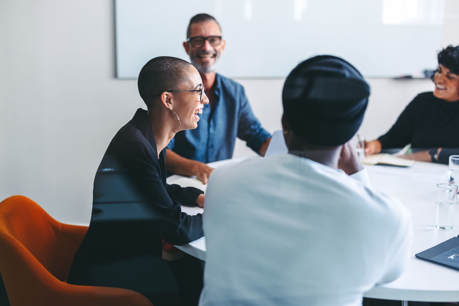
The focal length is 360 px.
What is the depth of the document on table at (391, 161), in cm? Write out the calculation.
Endpoints: (364, 158), (414, 161)
Real span ≈ 24.8 cm
Span in pixels = √((414 - 364)² + (161 - 158)²) = 50 px
Depth = focal length · real span / span in pixels = 360 · 24.8 / 50 = 178.6 cm
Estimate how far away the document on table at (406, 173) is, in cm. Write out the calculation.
Endpoints: (364, 164), (447, 175)
Real span ≈ 37.7 cm
Span in pixels = √((447 - 364)² + (175 - 164)²) = 84 px
Depth = focal length · real span / span in pixels = 360 · 37.7 / 84 = 161.6 cm
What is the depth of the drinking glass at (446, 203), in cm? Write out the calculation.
Endpoints: (447, 183), (442, 229)
Real span ≈ 13.1 cm
Span in pixels = √((447 - 442)² + (229 - 183)²) = 46 px
Depth = focal length · real span / span in pixels = 360 · 13.1 / 46 = 102.5 cm
